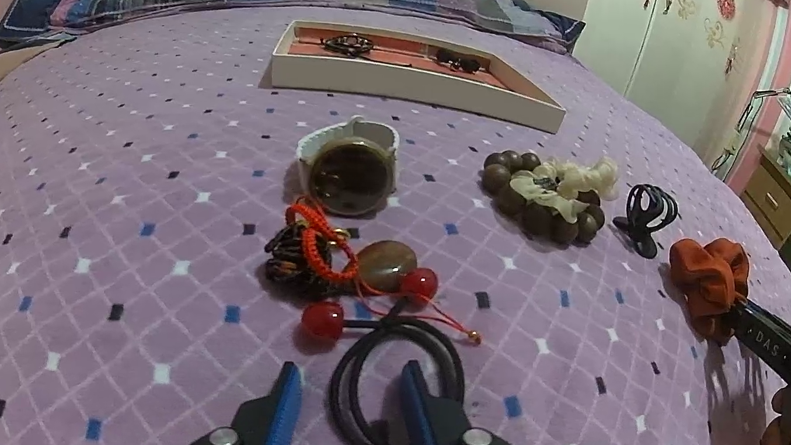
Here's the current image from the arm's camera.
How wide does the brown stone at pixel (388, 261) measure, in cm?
~2.6 cm

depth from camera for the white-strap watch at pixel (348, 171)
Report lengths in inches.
~6.8 in

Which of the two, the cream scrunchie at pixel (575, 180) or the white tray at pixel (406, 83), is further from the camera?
The white tray

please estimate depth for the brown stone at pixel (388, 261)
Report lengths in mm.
~151 mm

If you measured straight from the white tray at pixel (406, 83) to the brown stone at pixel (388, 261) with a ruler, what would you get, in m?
~0.250 m

